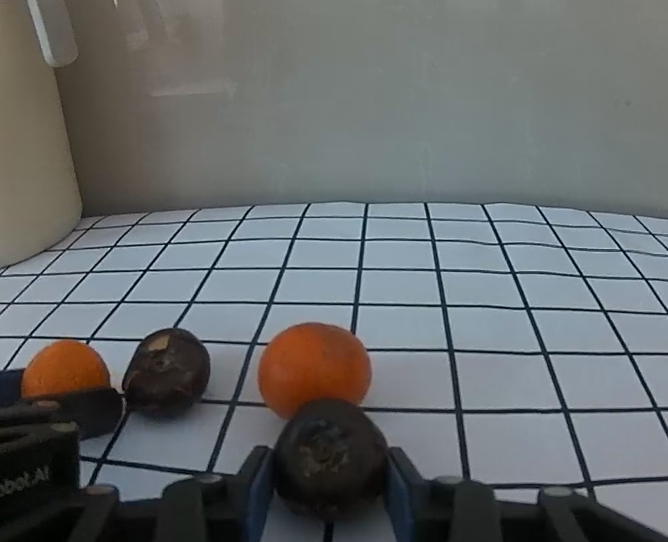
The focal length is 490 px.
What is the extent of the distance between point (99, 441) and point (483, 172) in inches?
13.49

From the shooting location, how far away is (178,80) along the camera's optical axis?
382 millimetres

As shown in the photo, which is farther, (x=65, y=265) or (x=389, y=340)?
(x=65, y=265)

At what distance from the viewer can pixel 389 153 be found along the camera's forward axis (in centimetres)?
39.8

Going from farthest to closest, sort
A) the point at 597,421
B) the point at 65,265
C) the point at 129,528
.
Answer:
the point at 65,265 → the point at 597,421 → the point at 129,528

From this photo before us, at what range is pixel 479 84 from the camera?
36.4cm

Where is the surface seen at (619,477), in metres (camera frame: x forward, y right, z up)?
(0.155, 0.109, -0.074)

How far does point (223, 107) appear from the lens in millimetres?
391

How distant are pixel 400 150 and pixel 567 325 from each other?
0.209 m

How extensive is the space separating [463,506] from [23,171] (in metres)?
0.388

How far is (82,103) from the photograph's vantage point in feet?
1.290

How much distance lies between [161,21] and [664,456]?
44.1 cm

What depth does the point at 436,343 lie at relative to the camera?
23.6 cm

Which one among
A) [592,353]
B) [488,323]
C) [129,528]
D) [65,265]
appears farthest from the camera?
[65,265]

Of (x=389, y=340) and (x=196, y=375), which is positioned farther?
(x=389, y=340)

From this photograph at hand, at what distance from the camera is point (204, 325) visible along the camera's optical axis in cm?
25.8

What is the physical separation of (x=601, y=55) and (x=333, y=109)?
0.226 meters

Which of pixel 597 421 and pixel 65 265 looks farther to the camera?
pixel 65 265

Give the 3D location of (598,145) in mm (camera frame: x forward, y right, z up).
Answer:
(372, 222, 112)

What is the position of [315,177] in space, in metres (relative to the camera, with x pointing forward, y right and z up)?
(0.413, -0.015, 0.079)

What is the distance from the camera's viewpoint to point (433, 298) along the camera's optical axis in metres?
0.273

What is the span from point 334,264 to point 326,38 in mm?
185

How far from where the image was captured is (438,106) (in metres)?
0.376
